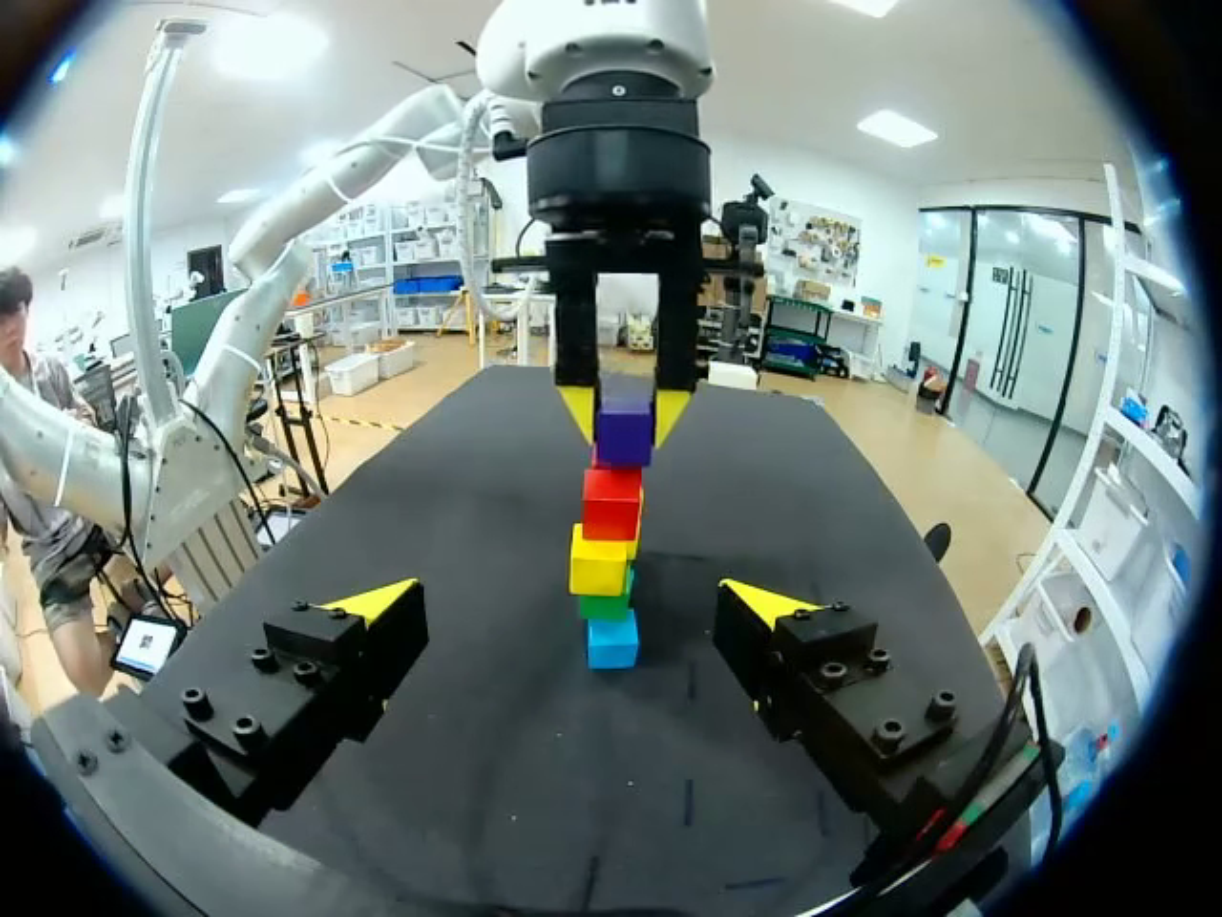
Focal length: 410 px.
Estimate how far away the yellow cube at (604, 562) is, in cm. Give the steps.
Real size: about 3.0 cm
Edge pixels: (571, 559), (626, 565)
Apparent size = sqrt((626 - 571)^2 + (565 - 559)^2) = 55 px
Distance from the camera = focal length * real size / apparent size = 410 * 3.0 / 55 = 22.4 cm
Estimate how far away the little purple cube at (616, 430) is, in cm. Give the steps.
Real size: about 3.0 cm
Edge pixels: (596, 430), (653, 430)
Apparent size = 653 - 596 = 57 px
Distance from the camera = focal length * real size / apparent size = 410 * 3.0 / 57 = 21.6 cm
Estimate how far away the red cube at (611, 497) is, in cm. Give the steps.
Real size: about 3.9 cm
Edge pixels: (611, 470), (611, 539)
Apparent size = 539 - 470 = 69 px
Distance from the camera = focal length * real size / apparent size = 410 * 3.9 / 69 = 23.2 cm
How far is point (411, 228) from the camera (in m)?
3.96
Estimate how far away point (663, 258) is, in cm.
17.0
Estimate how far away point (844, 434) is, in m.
0.58
